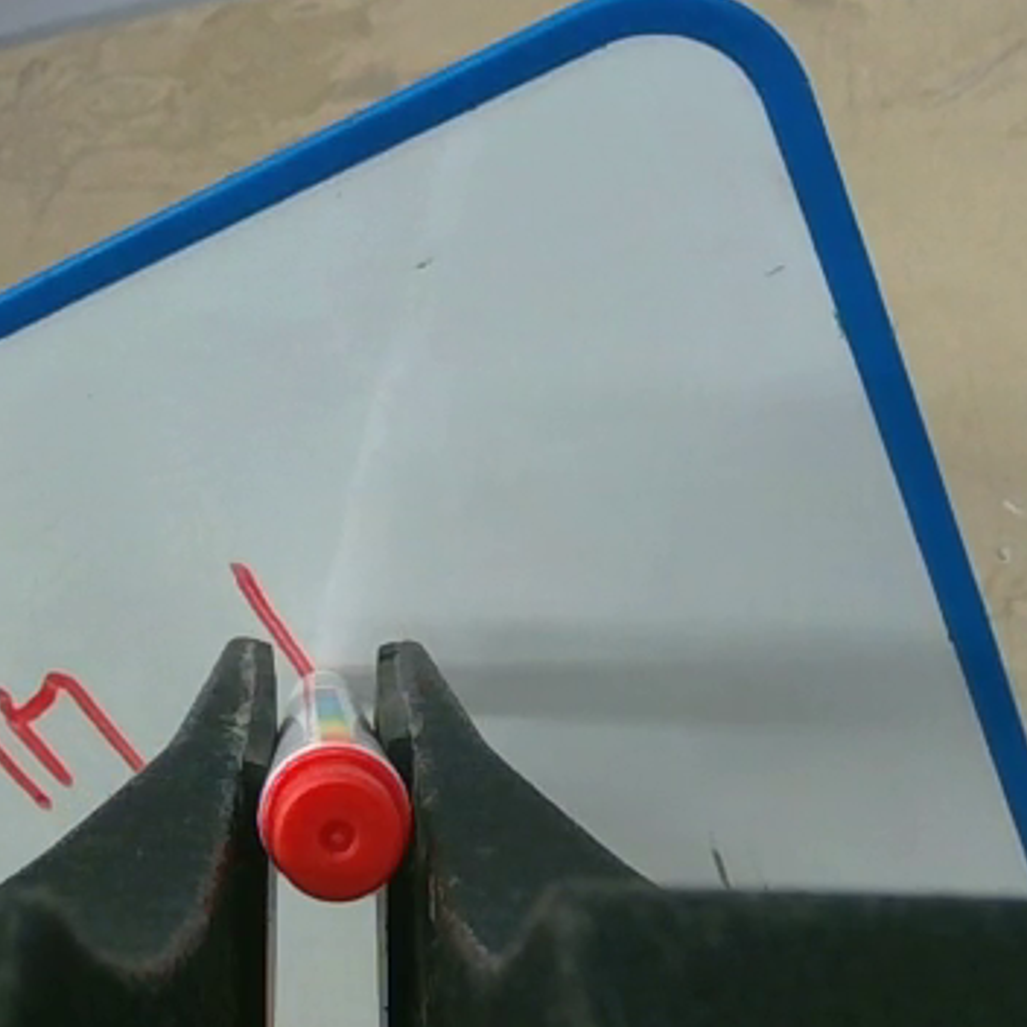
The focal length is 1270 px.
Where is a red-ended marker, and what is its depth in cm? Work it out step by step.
Position in the image: (334, 792)
Edges: (261, 828), (385, 758)
Size in the image = sqrt((385 - 261)^2 + (828 - 758)^2) = 142 px
Actual size: about 1.1 cm
Distance = focal length * actual size / size in the image = 1270 * 1.1 / 142 = 9.8 cm
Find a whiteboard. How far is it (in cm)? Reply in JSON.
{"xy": [462, 398], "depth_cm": 18.6}
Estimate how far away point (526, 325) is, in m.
0.178
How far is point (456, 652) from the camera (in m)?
0.209
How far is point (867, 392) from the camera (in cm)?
17.4
